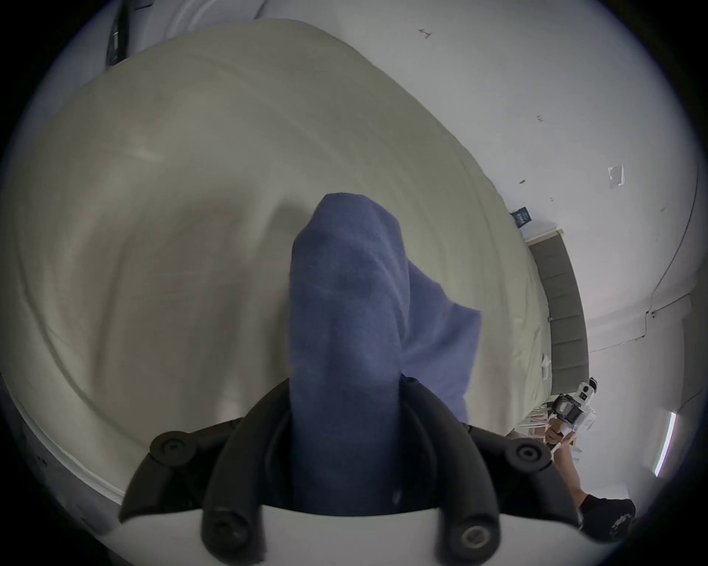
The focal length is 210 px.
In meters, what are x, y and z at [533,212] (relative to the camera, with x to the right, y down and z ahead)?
(1.261, -0.506, 1.058)

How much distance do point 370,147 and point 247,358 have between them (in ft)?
0.952

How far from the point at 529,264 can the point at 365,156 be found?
3.973ft

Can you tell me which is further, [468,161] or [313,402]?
[468,161]

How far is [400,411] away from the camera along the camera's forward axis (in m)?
0.073

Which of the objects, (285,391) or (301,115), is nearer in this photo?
(285,391)

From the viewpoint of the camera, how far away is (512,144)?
72.3cm

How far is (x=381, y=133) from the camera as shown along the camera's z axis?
288 mm

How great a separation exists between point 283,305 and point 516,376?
1.903 ft

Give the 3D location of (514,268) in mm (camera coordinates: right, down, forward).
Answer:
(565, -55, 599)

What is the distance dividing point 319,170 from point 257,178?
66mm

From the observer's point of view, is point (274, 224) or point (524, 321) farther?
point (524, 321)

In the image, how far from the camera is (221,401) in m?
0.094

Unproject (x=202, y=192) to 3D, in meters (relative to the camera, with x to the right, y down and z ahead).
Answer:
(-0.109, -0.066, 0.116)

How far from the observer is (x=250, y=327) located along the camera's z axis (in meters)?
0.118

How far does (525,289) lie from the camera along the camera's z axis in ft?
2.192

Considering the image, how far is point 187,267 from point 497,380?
0.481 metres

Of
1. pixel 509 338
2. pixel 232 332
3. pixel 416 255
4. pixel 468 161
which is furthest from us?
pixel 468 161

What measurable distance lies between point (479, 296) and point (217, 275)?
0.373 m

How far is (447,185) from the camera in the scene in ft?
1.254

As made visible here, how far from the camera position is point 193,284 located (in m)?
0.102

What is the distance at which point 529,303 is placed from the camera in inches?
26.51

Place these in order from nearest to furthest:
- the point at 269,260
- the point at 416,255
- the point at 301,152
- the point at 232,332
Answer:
the point at 232,332 → the point at 269,260 → the point at 301,152 → the point at 416,255
